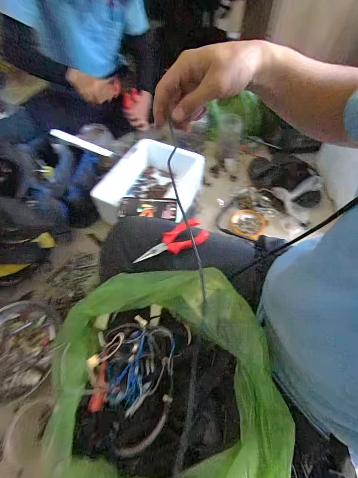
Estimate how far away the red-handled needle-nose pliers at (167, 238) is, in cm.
51.2
